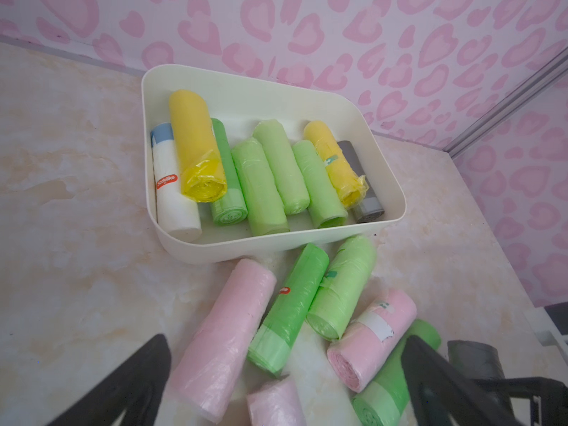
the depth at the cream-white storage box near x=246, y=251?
~27.8 cm.
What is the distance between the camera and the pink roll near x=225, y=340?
~22.5 cm.
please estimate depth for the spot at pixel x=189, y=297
~27.1 cm.
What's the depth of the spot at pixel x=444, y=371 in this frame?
~7.2 cm.
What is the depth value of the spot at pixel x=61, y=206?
~26.7 cm.
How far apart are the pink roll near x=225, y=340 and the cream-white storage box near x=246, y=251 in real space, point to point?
~8.9 cm.
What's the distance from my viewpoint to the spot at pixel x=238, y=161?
~33.4 cm.
